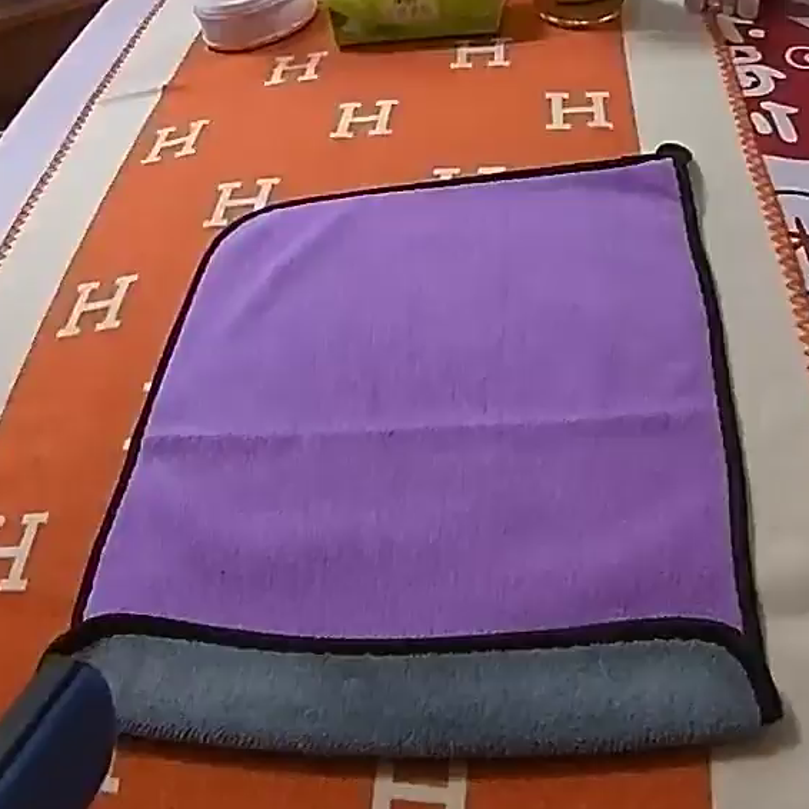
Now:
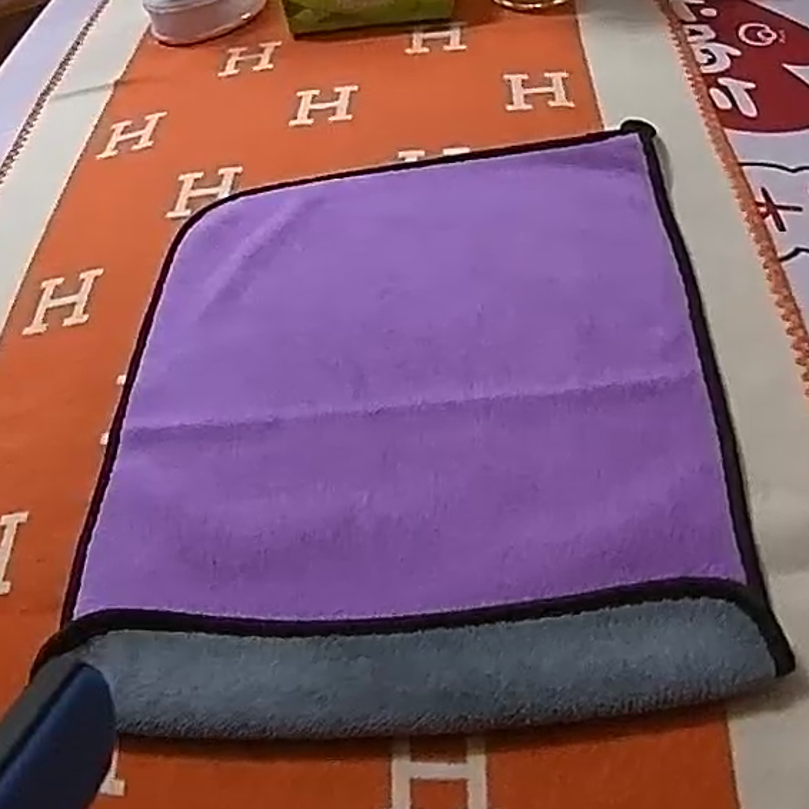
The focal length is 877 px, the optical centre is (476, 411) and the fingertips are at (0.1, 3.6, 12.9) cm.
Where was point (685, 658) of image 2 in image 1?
[671, 700]
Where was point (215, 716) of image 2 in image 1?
[209, 725]
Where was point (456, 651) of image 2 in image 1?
[446, 676]
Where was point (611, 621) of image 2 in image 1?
[601, 657]
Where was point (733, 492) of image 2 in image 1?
[738, 533]
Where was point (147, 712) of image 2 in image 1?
[147, 716]
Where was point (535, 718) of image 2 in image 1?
[516, 749]
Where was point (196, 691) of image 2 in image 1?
[193, 699]
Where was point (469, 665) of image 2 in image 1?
[457, 692]
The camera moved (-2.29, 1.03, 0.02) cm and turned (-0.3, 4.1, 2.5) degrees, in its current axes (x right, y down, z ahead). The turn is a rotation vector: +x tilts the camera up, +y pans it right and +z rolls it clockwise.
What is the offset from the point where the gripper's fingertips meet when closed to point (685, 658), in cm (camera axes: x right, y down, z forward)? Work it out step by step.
Match in image 1: (671, 700)
Lens distortion: large, but it has little effect on this depth
Without the rotation = (671, 700) rotated by (0.3, -4.1, -2.5) degrees = (618, 684)
Shift in x = 618 − 685 = -67 px
Pixels from centre = 618 − 476 = 142 px
Depth = (focal length × move right − pixels from centre × move ahead) ÷ shift = (877 × (-2.29) − 142 × 0.02) ÷ (-67) = (-2008.33 − 2.84) ÷ (-67) = -2011.17 ÷ (-67) = 30.0 cm
Right of the camera ≈ 7.5 cm
Down from the camera ≈ 8.9 cm
From the fingertips = (right, down, depth) − fingertips = (7.5, 8.9, 30.0) − (0.1, 3.6, 12.9) = (7.4, 5.3, 17.1) cm
Between the fingers? no
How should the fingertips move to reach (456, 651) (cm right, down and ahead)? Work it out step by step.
Match in image 1: (446, 676)
Lens distortion: small
Without the rotation = (446, 676) rotated by (0.3, -4.1, -2.5) degrees = (395, 675)
Shift in x = 395 − 456 = -61 px
Pixels from centre = 395 − 476 = -81 px
Depth = (focal length × move right − pixels from centre × move ahead) ÷ shift = (877 × (-2.29) − (-81) × 0.02) ÷ (-61) = (-2008.33 − (-1.62)) ÷ (-61) = -2006.71 ÷ (-61) = 32.9 cm
Right of the camera ≈ -0.8 cm
Down from the camera ≈ 9.3 cm
From the fingertips = (right, down, depth) − fingertips = (-0.8, 9.3, 32.9) − (0.1, 3.6, 12.9) = (-0.9, 5.7, 20.0) cm
Between the fingers? no
